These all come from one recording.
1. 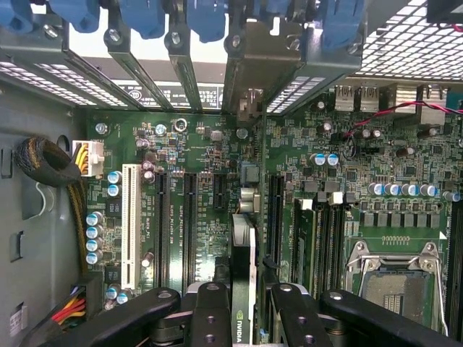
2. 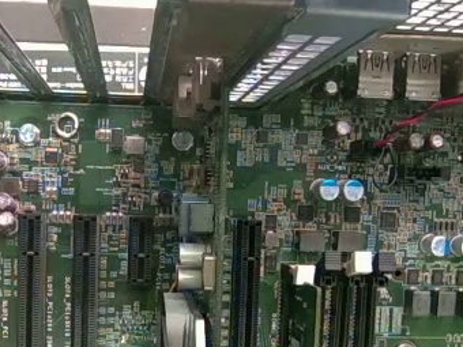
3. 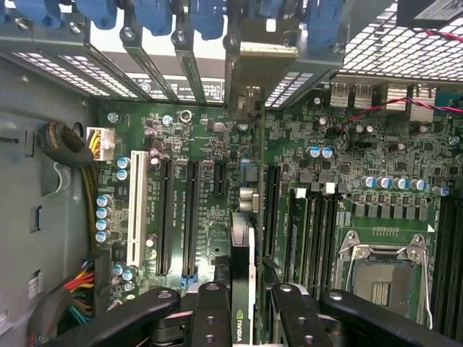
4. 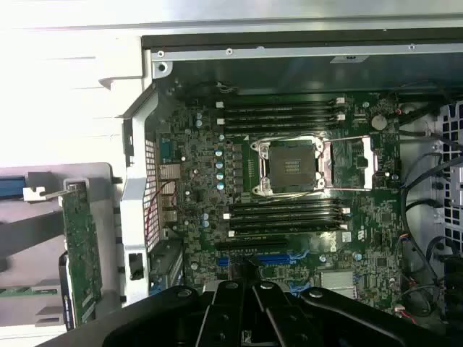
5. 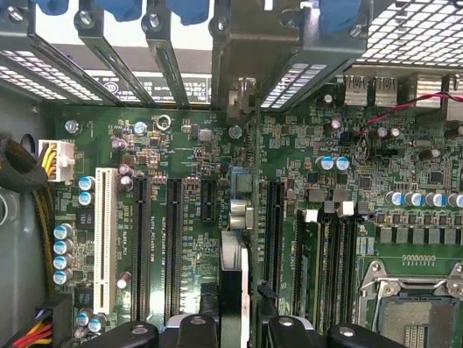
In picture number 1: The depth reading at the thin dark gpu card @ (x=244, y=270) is 136 mm.
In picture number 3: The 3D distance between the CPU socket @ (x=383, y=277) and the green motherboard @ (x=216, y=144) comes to 173 mm.
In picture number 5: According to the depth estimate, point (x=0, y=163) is 145 mm from the camera.
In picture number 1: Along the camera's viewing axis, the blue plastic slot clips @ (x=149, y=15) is 84 mm out.
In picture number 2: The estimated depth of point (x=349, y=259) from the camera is 203 mm.
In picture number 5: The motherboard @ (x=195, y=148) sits 213 mm from the camera.
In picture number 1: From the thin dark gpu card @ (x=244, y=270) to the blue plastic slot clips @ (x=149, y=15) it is 111 mm.
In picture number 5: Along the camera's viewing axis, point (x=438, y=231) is 221 mm out.
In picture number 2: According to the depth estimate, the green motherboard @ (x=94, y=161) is 201 mm from the camera.
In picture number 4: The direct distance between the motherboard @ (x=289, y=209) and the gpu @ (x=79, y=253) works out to 249 mm.
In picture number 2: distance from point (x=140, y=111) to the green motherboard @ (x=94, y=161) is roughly 26 mm
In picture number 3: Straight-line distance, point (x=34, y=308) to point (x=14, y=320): 16 mm.
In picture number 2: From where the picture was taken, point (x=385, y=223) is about 221 mm away.
